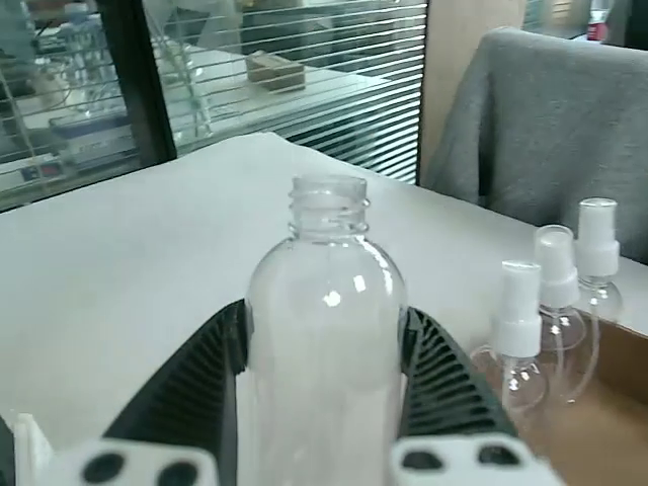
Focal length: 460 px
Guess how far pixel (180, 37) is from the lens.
80.1 cm.
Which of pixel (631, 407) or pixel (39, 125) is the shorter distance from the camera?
Pixel (631, 407).
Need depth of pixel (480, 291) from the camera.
43.6 cm.
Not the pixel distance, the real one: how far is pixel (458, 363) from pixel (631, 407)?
30.0 cm.
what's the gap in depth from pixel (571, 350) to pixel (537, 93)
21.4 cm.
